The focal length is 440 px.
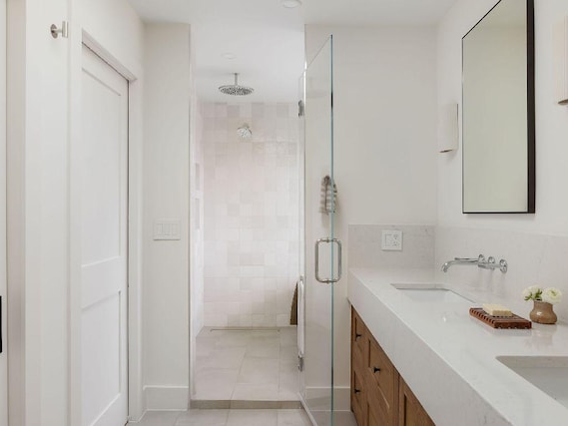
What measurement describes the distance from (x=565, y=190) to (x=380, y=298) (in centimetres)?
76

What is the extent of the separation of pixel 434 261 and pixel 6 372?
7.38ft

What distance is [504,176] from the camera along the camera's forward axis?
1.88 metres

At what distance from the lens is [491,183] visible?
1.99 m

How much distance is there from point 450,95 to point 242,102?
102 inches

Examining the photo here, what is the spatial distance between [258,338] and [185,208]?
6.68 feet

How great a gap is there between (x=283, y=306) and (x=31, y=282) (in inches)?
133

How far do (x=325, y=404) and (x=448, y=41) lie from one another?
2.14 m

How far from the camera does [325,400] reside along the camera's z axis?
223 centimetres

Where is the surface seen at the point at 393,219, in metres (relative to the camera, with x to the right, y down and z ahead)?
(0.69, 0.04, 2.75)

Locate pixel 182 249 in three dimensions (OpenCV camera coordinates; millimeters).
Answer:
(-631, 229, 2708)

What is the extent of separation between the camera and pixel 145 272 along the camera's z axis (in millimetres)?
2702

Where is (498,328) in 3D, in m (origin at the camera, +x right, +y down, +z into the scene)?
(0.64, 0.35, 1.30)

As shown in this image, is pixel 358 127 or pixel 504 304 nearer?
pixel 504 304

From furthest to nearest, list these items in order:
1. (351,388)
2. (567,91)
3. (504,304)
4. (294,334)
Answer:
(294,334), (351,388), (504,304), (567,91)

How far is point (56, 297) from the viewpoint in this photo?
1.67m

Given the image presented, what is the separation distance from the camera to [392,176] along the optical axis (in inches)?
108

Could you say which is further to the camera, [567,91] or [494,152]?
[494,152]

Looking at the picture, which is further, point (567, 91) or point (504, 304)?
point (504, 304)

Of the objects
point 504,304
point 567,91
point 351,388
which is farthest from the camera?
point 351,388

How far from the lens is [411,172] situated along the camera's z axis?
274cm

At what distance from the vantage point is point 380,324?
1.68 m

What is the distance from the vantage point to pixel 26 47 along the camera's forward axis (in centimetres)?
144
